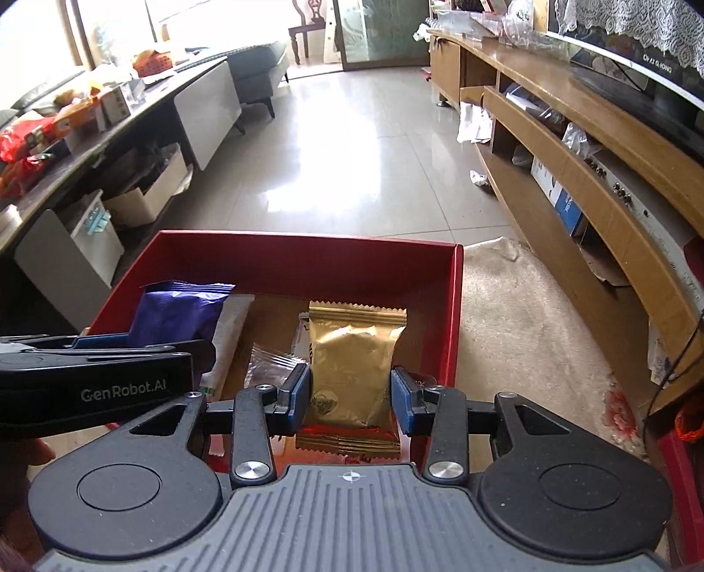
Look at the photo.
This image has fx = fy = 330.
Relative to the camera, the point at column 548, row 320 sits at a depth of 23.5 cm.
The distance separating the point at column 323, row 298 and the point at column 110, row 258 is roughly 57.7 cm.
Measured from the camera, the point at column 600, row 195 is 30.5 cm away.
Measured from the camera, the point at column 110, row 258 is 56.4 cm away.
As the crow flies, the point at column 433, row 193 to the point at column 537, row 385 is 71.0 cm.
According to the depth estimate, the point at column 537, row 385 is 20.5 cm from the camera.
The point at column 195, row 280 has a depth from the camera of 30.5 cm.
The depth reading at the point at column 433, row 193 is 82.3 cm.
